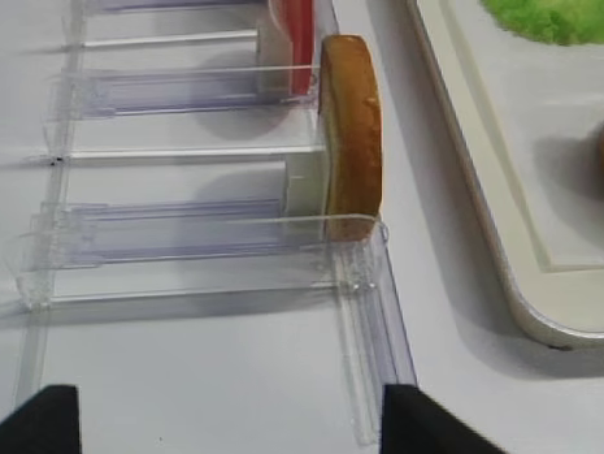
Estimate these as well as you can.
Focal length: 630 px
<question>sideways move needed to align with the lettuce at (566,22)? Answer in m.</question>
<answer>Right: 0.220 meters.</answer>
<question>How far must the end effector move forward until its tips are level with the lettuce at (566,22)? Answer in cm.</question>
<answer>34.1 centimeters.</answer>
